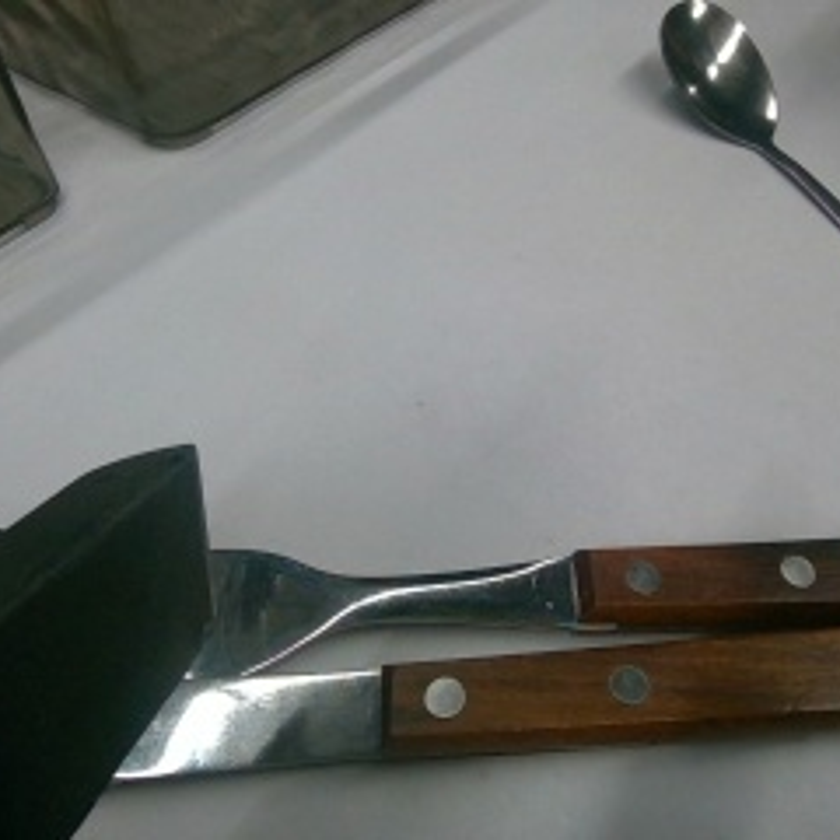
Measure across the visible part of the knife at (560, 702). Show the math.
Actual size ≈ 1.3 cm
Endpoints: (557, 654), (563, 748)
Apparent size = √((563 - 557)² + (748 - 654)²) = 94 px
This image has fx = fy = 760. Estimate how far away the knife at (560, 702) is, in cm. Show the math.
Depth = focal length · actual size / apparent size = 760 · 1.3 / 94 = 10.5 cm
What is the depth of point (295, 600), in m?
0.125
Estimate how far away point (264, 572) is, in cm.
12.7
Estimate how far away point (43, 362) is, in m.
0.157
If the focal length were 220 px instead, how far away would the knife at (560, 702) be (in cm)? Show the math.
Depth = focal length · actual size / apparent size = 220 · 1.3 / 94 = 3.0 cm
